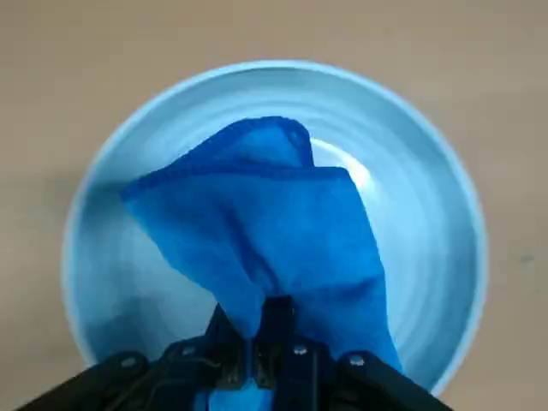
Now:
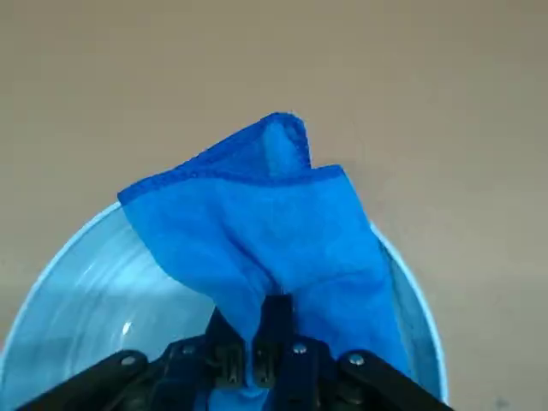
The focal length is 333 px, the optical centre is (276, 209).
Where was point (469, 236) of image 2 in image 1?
[510, 101]
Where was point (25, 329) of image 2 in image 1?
[77, 266]
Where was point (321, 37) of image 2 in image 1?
out of view
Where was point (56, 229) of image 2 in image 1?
[64, 162]
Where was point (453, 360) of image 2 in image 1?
[484, 229]
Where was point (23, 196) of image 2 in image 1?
[13, 130]
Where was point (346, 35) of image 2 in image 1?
out of view
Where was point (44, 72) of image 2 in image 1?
out of view
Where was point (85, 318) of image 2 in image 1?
[128, 246]
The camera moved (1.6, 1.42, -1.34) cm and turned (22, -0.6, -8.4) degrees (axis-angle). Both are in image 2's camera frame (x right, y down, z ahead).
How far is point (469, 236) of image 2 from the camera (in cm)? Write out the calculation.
Match in image 1: (510, 101)
Lens distortion: small
Without the rotation = (510, 101) rotated by (-22, 0.6, 8.4) degrees = (512, 266)
Shift in x = 512 - 469 = 43 px
Pixels from centre = 512 - 276 = 236 px
Depth = (focal length * move right - pixels from centre * move ahead) / shift = (333 * 1.6 - 236 * (-1.34)) / 43 = (532.8 - (-316.24)) / 43 = 849.04 / 43 = 19.7 cm
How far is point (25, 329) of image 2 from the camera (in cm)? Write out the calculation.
Match in image 1: (77, 266)
Lens distortion: small
Without the rotation = (77, 266) rotated by (-22, 0.6, 8.4) degrees = (38, 377)
Shift in y = 377 - 329 = 48 px
Pixels from centre = 377 - 209 = 168 px
Depth = (focal length * move down - pixels from centre * move ahead) / shift = (333 * 1.42 - 168 * (-1.34)) / 48 = (472.86 - (-225.12)) / 48 = 697.98 / 48 = 14.5 cm
